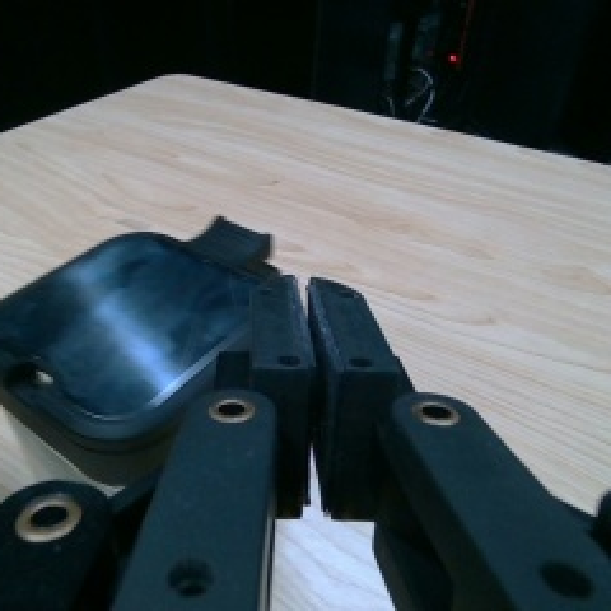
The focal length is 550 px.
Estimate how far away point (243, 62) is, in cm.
122.8
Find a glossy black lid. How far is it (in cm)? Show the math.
Position in the image: (118, 329)
Endpoints: (22, 403), (265, 264)
Span in the image = √((265 − 22)² + (403 − 264)²) = 280 px
True span ≈ 8.2 cm
Distance from the camera = focal length × true span / span in the image = 550 × 8.2 / 280 = 16.1 cm
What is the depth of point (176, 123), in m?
0.504
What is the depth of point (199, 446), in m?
0.064
